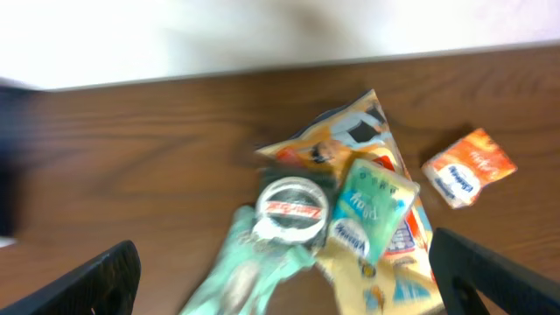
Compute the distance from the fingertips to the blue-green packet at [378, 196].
5.5 inches
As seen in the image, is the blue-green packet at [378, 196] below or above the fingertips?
above
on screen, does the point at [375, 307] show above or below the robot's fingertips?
below
